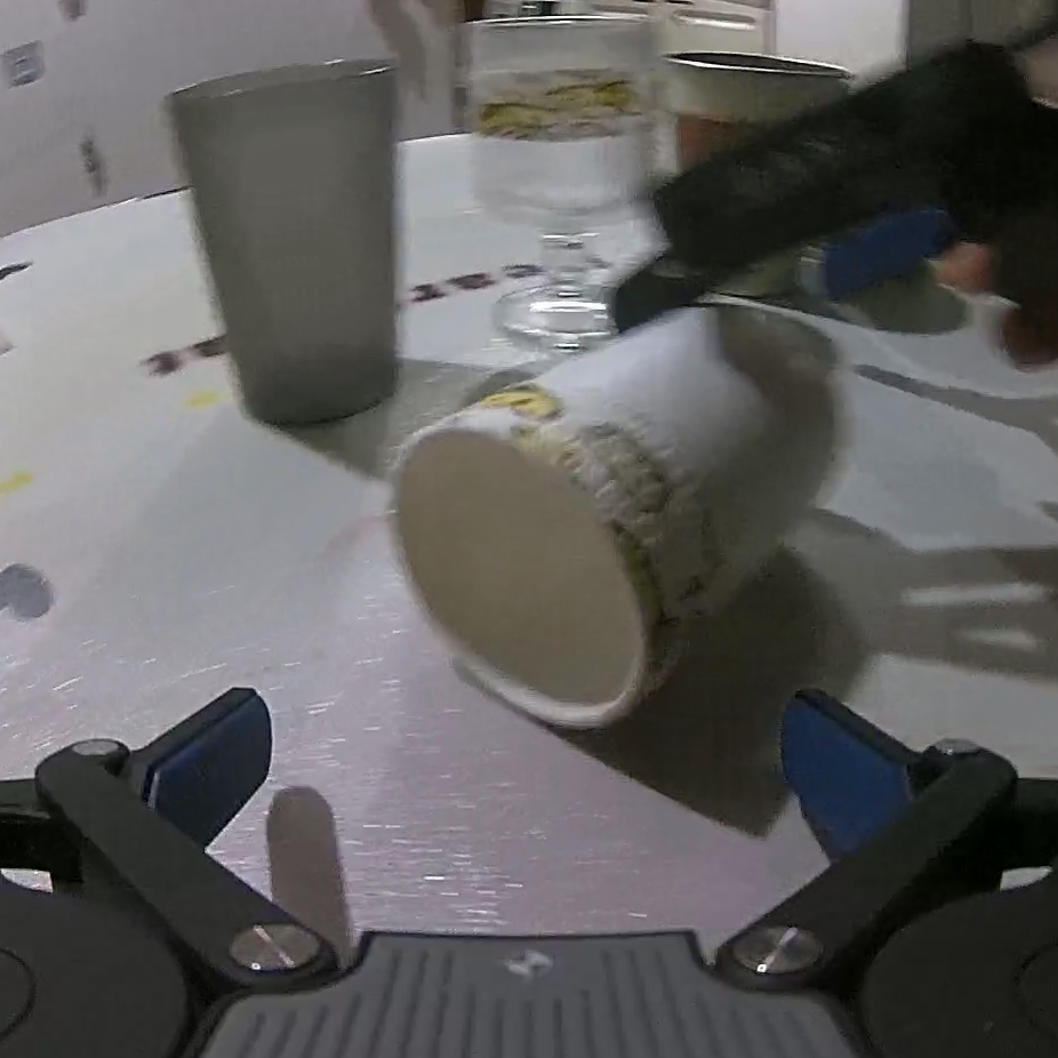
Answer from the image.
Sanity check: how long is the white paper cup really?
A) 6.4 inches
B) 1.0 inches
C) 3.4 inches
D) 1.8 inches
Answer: C
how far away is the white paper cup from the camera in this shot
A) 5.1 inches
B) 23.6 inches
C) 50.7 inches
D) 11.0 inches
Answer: A
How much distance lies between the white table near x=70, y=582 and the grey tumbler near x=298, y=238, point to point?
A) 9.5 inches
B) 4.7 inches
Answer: B
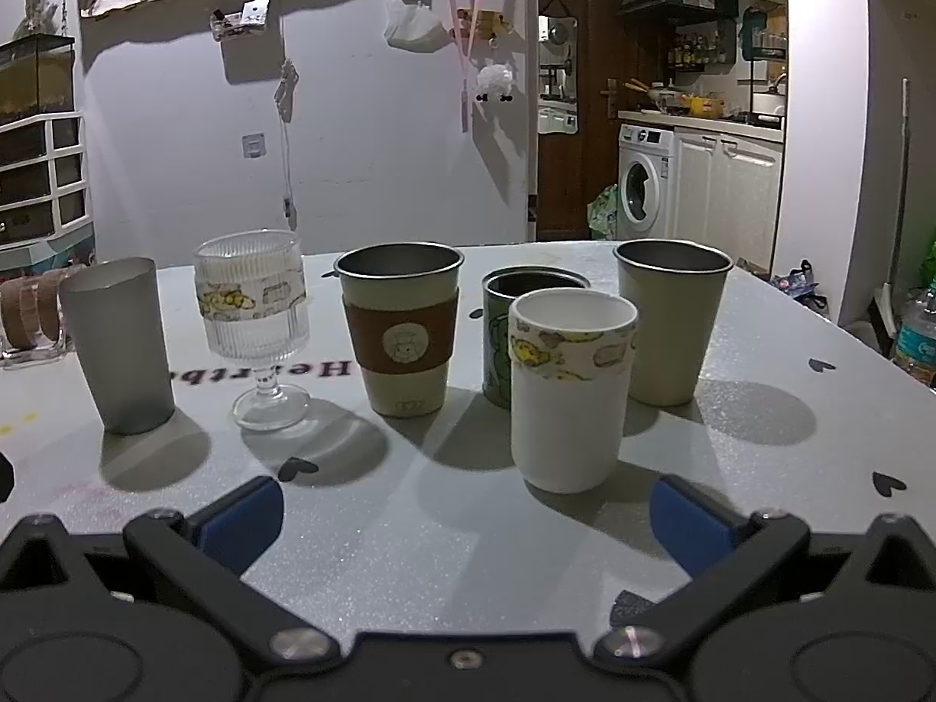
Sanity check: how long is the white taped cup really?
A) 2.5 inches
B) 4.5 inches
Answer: B
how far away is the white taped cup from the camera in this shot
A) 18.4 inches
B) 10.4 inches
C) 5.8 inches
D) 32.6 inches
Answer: B
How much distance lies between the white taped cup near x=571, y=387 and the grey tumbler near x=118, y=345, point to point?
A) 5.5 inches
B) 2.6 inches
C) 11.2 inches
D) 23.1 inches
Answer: C
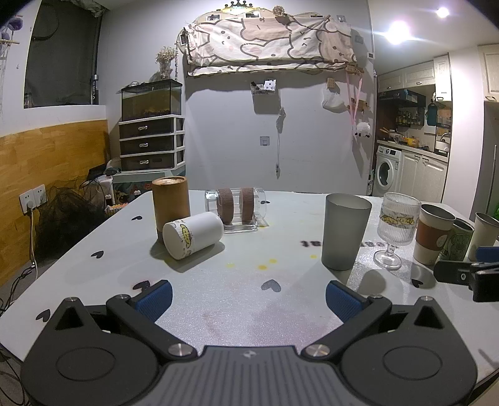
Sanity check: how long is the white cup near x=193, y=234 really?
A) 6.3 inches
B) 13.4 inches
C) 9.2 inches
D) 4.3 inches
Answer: D
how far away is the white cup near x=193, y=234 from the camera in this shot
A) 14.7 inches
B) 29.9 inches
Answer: A
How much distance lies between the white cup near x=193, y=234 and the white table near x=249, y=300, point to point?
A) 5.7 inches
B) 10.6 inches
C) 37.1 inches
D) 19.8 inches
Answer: A
